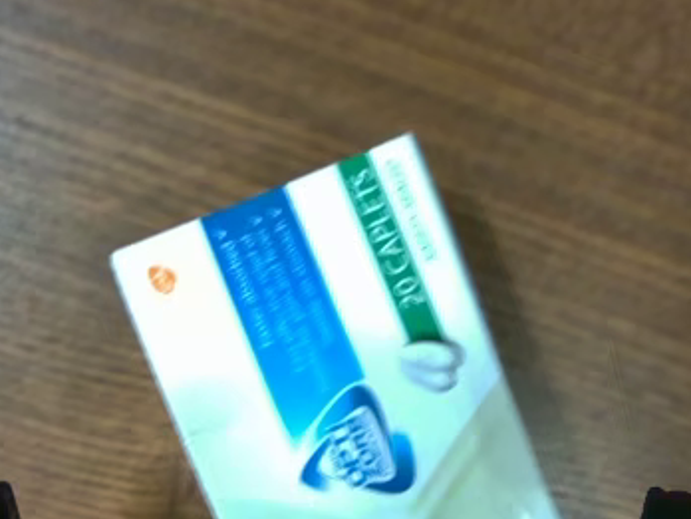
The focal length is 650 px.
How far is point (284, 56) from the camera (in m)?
0.12
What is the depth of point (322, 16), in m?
0.13
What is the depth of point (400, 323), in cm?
10.1
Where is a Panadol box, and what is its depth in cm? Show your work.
Location: (302, 301)
Endpoints: (212, 503), (505, 386)
Size in the image = √((505 - 212)² + (503 - 386)²) = 315 px
True size ≈ 4.9 cm
Depth = focal length × true size / size in the image = 650 × 4.9 / 315 = 10.1 cm
